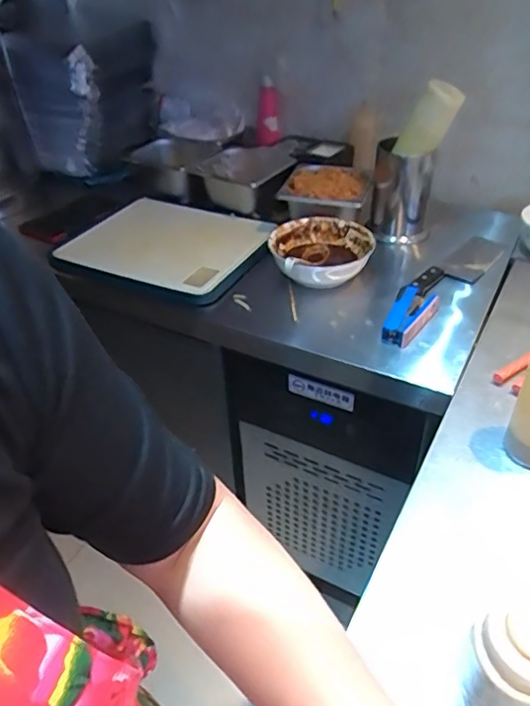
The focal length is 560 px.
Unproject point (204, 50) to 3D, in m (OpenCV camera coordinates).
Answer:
(-0.133, -0.658, 1.223)

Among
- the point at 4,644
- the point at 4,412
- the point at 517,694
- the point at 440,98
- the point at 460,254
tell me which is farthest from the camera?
the point at 460,254

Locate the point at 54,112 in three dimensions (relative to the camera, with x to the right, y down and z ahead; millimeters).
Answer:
(-453, -519, 1210)

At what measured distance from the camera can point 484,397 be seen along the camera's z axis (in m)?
0.735

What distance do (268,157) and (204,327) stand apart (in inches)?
15.31

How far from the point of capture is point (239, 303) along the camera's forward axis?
2.957 ft

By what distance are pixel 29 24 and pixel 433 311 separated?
1.216 meters

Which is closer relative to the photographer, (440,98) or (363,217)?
(440,98)

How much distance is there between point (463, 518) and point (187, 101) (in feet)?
3.649

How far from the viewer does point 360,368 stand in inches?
30.78

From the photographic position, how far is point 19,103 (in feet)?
3.883

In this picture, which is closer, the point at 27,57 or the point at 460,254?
the point at 460,254

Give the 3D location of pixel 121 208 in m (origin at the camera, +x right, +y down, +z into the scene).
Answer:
(-0.333, -0.335, 1.297)

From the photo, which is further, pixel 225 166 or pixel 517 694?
pixel 225 166

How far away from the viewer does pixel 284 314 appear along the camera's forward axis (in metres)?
0.874

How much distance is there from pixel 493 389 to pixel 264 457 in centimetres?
44.2

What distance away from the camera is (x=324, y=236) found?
3.299 feet

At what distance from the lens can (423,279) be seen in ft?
3.057

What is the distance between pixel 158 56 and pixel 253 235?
521mm

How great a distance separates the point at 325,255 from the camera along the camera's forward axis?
982mm

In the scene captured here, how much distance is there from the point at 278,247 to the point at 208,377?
0.257 m

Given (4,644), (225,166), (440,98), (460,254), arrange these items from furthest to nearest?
(225,166), (460,254), (440,98), (4,644)

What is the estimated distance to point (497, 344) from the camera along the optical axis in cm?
84.3
